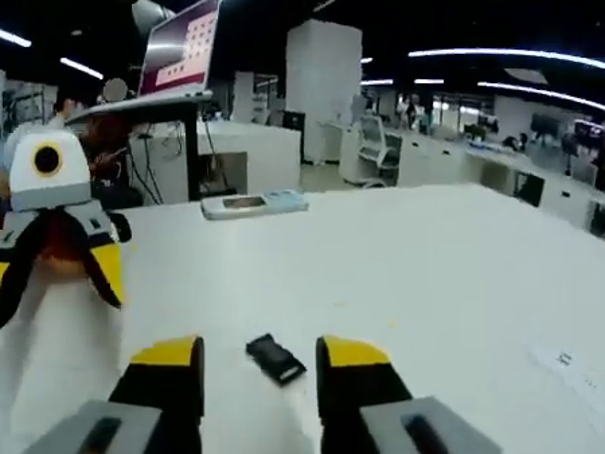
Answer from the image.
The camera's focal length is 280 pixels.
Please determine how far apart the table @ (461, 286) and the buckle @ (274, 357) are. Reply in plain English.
distance from the table @ (461, 286) to the buckle @ (274, 357) is roughly 0.21 m
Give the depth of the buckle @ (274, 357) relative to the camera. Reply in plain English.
From the viewpoint of this photo, the buckle @ (274, 357) is 0.17 m away.
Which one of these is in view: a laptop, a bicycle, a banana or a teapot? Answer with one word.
Laptop
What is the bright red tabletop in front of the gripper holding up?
The tabletop is white, not red.
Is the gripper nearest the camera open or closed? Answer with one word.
Open
